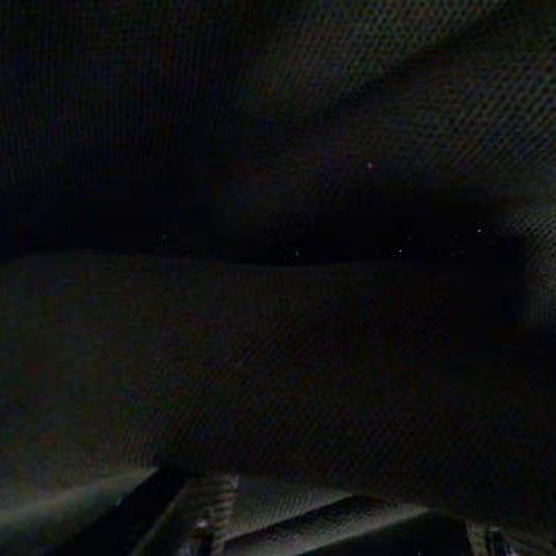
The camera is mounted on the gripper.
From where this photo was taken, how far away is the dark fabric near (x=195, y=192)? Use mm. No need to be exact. ~94 mm.
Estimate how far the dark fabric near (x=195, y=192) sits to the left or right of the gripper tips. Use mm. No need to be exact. Left: 28 mm.
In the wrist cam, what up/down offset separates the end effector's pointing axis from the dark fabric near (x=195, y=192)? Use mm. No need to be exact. Up: 46 mm.
